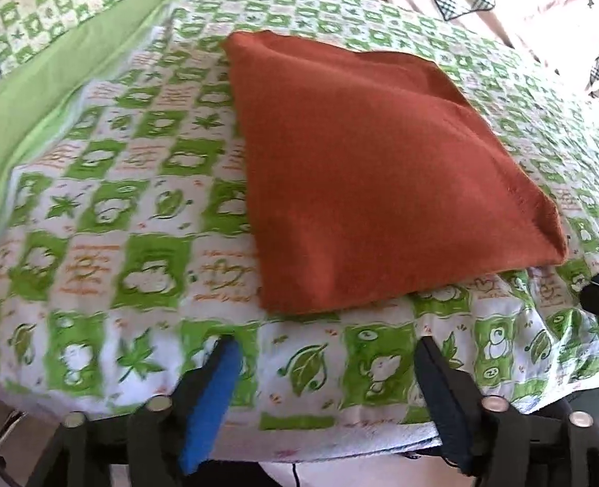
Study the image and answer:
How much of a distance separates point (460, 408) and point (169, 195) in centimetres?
19.0

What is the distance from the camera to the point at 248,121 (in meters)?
0.197

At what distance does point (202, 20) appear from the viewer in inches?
15.17

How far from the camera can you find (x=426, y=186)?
0.612 ft

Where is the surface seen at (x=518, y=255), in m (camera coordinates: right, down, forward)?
(0.153, 0.007, 0.184)

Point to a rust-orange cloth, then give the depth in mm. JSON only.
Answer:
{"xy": [375, 168], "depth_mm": 183}

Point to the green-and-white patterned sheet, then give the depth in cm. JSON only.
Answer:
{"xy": [127, 231], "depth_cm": 17.0}

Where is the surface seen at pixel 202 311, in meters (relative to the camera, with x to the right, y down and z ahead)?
(-0.049, 0.033, 0.151)

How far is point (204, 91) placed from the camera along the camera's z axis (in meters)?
0.279

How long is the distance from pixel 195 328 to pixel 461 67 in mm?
569

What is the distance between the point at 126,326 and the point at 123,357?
1.6 cm

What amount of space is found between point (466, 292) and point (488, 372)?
54 mm

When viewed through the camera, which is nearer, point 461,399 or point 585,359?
point 461,399

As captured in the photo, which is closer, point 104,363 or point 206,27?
point 104,363

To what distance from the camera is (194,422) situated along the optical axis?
0.069 meters

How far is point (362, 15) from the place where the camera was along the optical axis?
0.470m

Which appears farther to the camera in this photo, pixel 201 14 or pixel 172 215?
pixel 201 14

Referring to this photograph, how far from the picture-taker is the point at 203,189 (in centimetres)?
19.8

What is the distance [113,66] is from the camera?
30.1 centimetres
